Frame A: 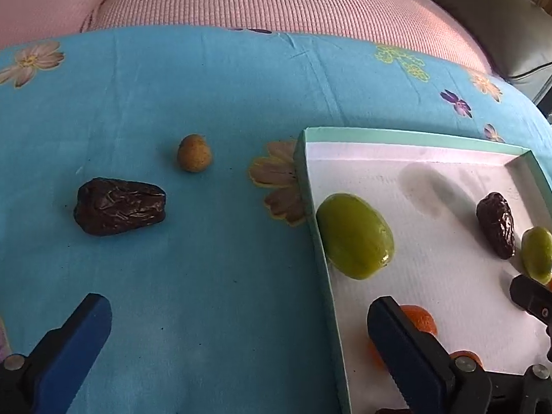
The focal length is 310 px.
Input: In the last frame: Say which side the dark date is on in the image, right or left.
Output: left
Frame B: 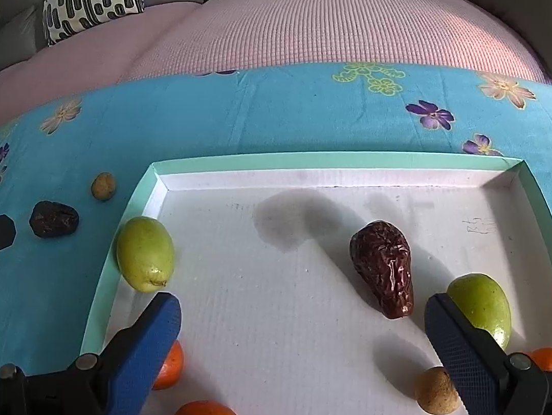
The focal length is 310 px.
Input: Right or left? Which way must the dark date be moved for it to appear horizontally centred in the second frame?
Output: left
